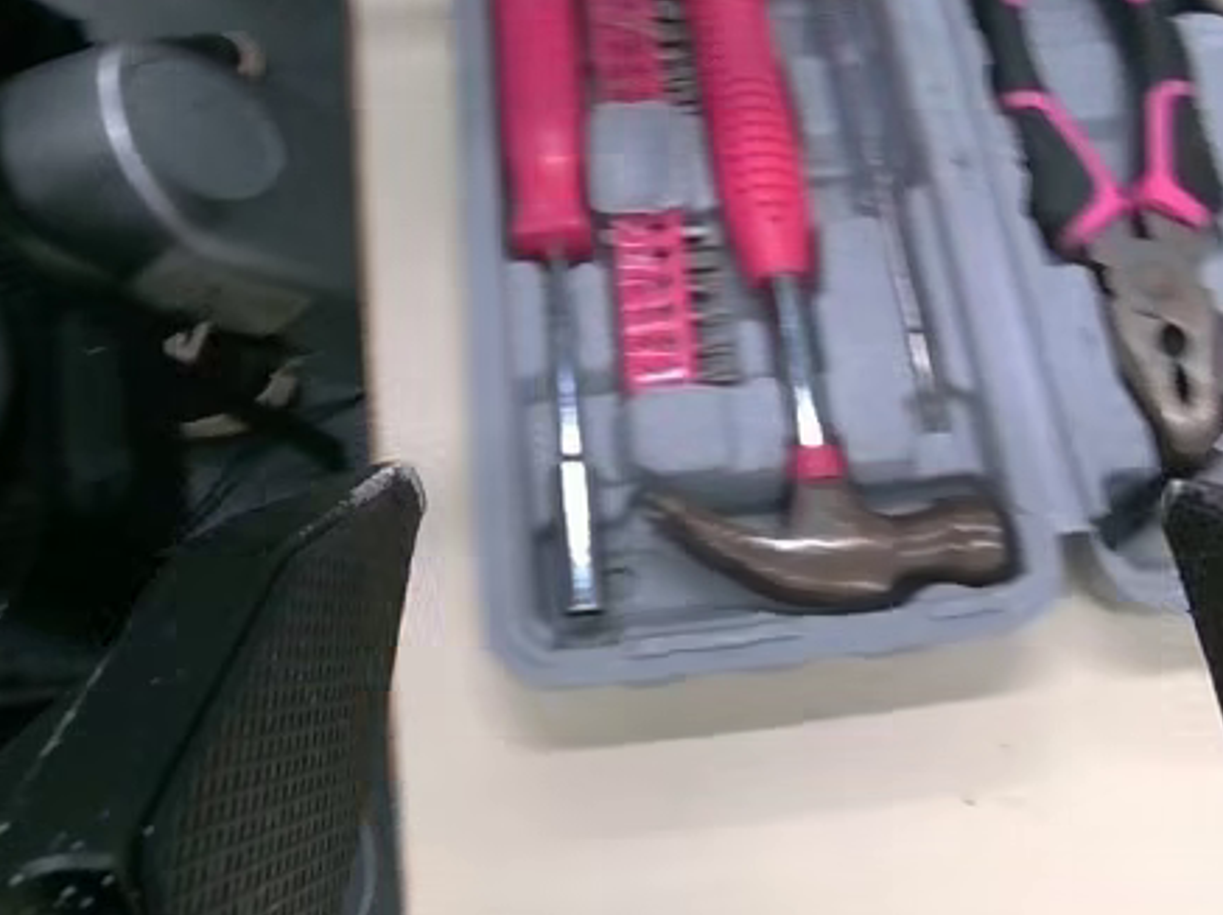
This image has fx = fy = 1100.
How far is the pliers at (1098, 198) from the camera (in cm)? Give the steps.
Real size ~ 4.6 cm
Edge pixels: (1035, 217), (1212, 165)
Size in pixels = sqrt((1212 - 1035)**2 + (217 - 165)**2) = 184 px
Distance = focal length * real size / size in pixels = 1100 * 4.6 / 184 = 27.5 cm
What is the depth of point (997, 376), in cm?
23.7
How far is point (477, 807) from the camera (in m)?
0.221
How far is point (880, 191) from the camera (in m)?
0.265
